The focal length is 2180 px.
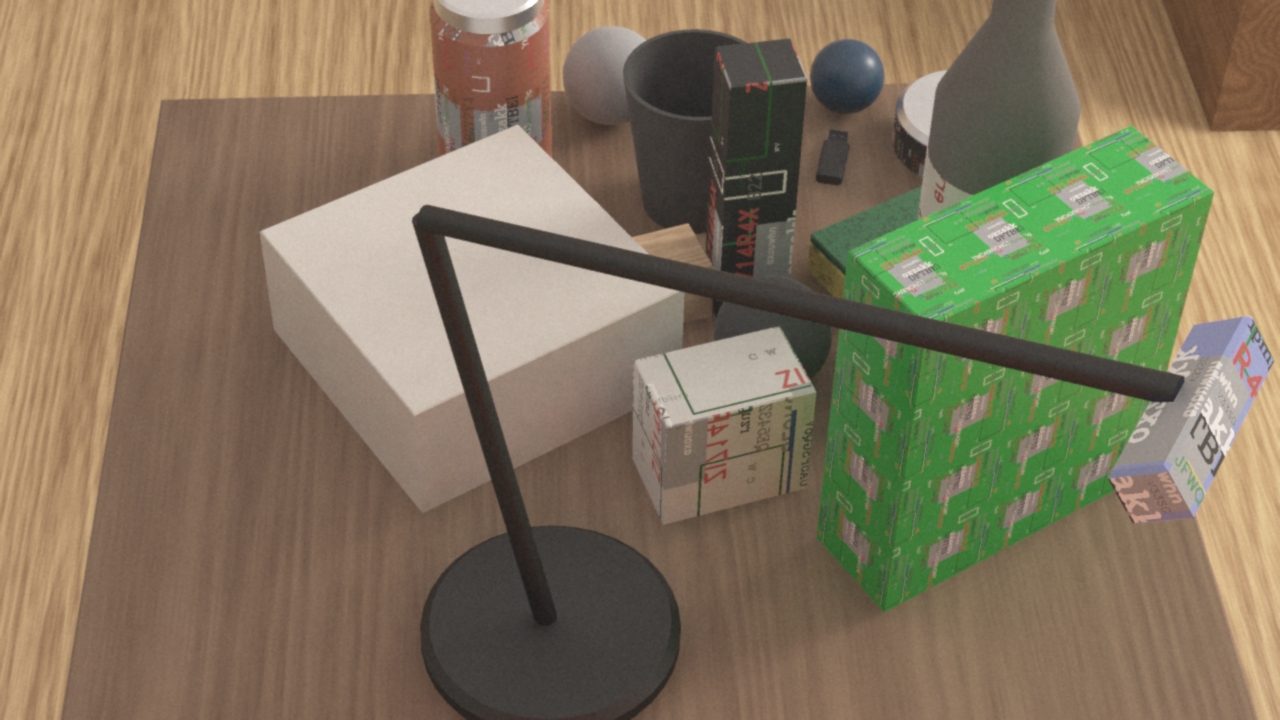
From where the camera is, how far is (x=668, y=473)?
3.770ft

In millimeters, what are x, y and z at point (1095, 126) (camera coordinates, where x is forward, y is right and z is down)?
(2562, 534, -274)

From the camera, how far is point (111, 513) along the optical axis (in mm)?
1179

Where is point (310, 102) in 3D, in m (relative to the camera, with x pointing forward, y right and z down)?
(1.429, -0.216, -0.169)

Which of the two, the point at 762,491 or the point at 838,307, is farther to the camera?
the point at 762,491

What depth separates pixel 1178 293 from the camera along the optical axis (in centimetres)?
110.1

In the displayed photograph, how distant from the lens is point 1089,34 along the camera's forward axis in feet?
8.82

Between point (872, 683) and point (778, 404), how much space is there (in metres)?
0.15

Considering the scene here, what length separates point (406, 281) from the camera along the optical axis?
1.20 metres

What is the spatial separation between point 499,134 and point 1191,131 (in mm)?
1472

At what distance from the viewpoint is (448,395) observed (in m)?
1.14

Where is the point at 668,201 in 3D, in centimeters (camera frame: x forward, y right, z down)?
(132.5, 1.7, -9.6)

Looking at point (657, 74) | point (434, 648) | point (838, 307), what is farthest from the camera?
point (657, 74)

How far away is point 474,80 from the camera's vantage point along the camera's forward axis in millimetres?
1293

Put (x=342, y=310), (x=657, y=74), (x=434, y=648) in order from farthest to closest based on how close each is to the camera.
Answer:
(x=657, y=74), (x=342, y=310), (x=434, y=648)

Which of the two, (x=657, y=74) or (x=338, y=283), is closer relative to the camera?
(x=338, y=283)

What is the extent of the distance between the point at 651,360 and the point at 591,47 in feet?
0.98

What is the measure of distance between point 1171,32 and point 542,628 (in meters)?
1.82

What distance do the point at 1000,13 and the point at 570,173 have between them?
371mm

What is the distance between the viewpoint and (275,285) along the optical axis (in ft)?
4.07

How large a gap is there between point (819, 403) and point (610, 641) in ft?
0.72

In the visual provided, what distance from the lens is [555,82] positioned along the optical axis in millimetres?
2606
